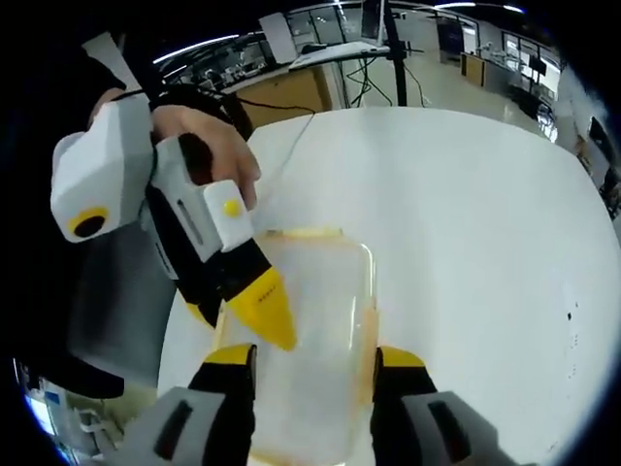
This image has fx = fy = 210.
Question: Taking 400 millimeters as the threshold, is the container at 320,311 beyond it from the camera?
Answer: no

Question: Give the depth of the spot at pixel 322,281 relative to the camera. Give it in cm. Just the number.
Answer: 21.6

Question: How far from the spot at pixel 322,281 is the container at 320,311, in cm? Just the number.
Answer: 3.3

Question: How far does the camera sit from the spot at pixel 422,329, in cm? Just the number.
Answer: 16.3

